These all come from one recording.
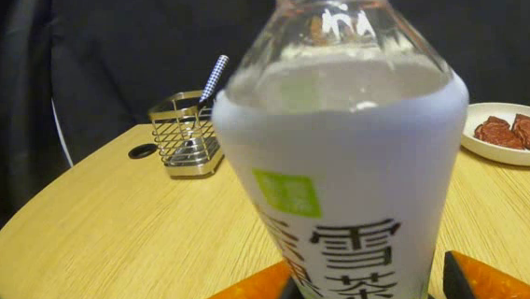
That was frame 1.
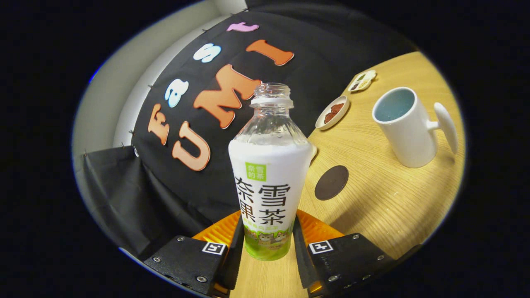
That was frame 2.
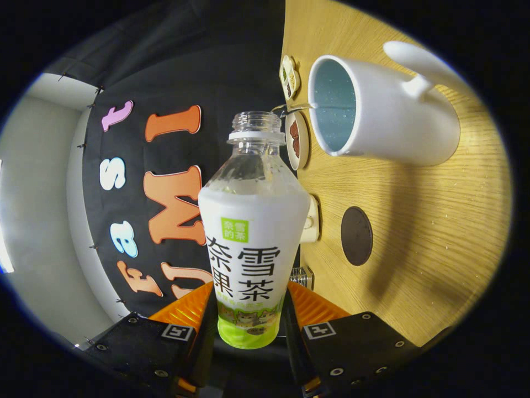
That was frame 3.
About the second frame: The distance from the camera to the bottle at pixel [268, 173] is 7.8 cm.
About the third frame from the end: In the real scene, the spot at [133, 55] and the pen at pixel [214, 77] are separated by 35.5 cm, point to point.
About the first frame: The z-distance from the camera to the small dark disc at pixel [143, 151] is 48.9 cm.
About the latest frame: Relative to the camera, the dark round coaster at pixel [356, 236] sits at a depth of 24.7 cm.
